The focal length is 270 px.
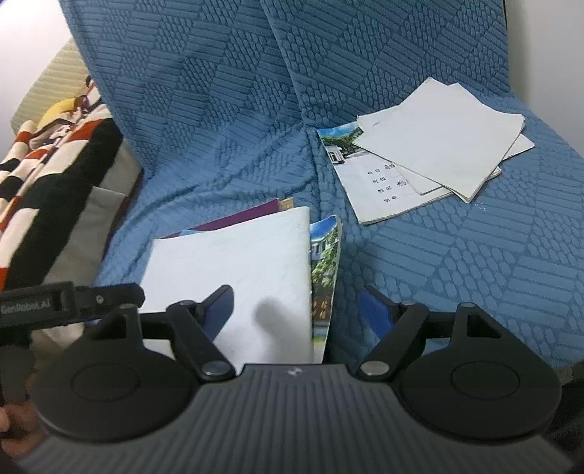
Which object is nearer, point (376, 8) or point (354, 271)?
point (354, 271)

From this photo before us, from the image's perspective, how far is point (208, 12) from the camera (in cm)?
29.7

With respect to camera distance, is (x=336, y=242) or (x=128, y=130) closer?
(x=336, y=242)

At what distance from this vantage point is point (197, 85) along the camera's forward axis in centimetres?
39.1

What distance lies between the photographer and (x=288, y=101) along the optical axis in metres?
0.394

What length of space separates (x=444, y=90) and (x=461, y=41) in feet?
0.294

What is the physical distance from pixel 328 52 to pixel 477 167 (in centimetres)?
23.9

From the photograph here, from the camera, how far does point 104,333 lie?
6.5 centimetres

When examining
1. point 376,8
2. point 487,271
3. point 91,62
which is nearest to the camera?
point 487,271

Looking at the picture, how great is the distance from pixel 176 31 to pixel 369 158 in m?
0.357

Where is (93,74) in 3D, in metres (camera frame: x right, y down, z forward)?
(-0.385, -0.291, 0.347)

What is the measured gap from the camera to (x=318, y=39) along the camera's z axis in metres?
0.297

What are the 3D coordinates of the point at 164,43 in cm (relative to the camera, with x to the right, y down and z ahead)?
(-21.5, -30.1, 32.9)

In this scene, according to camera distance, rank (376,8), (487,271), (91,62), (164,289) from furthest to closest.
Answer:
(91,62) → (376,8) → (164,289) → (487,271)

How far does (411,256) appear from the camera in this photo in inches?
8.66

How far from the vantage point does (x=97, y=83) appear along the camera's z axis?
14.21 inches

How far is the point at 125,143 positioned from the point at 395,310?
0.590 meters

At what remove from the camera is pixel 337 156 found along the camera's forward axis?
0.334 m

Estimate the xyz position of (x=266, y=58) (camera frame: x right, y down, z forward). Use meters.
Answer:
(-0.043, -0.252, 0.347)

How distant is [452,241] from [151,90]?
505 millimetres

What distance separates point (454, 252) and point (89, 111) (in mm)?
1405

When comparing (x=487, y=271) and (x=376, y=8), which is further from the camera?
(x=376, y=8)

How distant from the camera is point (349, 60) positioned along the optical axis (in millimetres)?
320
